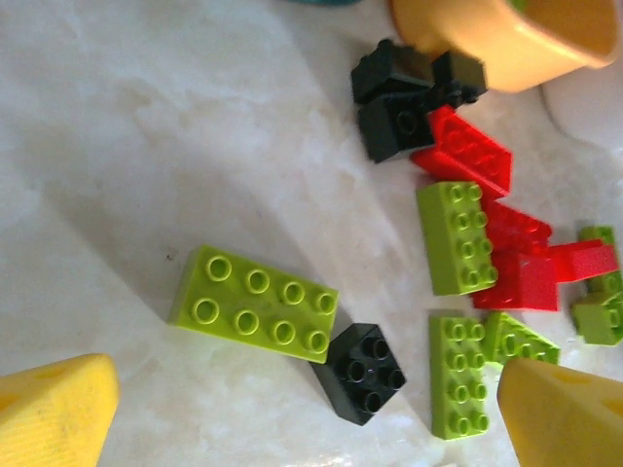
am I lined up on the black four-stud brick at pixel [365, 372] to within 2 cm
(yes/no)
No
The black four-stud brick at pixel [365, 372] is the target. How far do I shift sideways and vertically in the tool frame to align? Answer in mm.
25 mm to the right, 53 mm down
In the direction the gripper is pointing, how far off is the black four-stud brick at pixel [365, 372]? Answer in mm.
53 mm
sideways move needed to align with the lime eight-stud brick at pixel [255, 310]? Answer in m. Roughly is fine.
0.02 m to the left
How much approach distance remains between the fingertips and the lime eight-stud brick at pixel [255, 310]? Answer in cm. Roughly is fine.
5 cm
